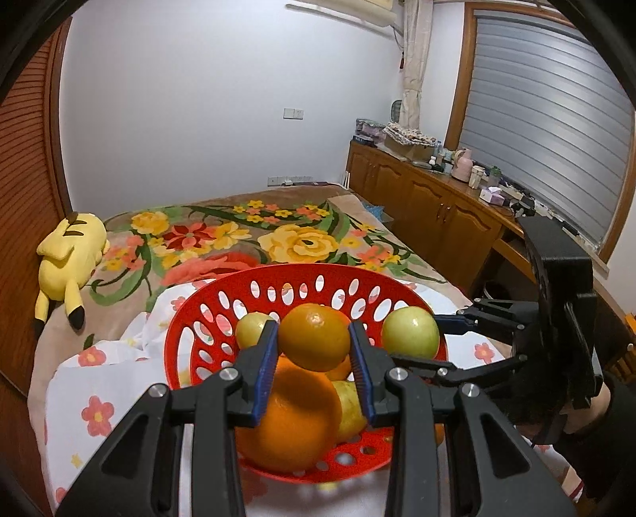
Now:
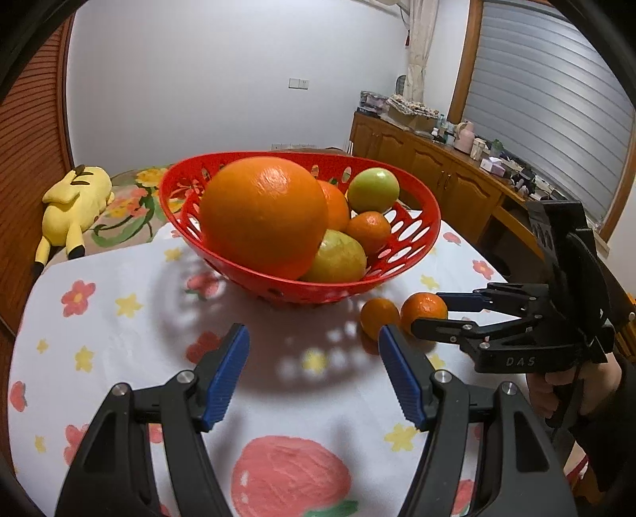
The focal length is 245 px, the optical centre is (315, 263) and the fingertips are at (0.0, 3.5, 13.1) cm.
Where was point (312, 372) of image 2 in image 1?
[326, 491]
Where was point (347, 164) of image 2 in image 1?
[356, 276]
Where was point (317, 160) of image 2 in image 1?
[323, 270]
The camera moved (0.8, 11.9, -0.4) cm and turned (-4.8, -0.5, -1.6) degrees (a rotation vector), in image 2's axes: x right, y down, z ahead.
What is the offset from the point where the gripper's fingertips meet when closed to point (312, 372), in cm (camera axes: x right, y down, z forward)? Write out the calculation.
Same point in image 1: (326, 491)
Lens distortion: too large to triangulate
Estimated depth ≈ 17.7 cm
Right of the camera ≈ -0.3 cm
Down from the camera ≈ 8.4 cm
Offset = (right, down, depth) − fingertips = (-0.3, 8.4, 17.7) − (0.0, 3.5, 13.1) = (-0.3, 4.9, 4.6) cm
If I closed now, would that point be between the fingertips? no
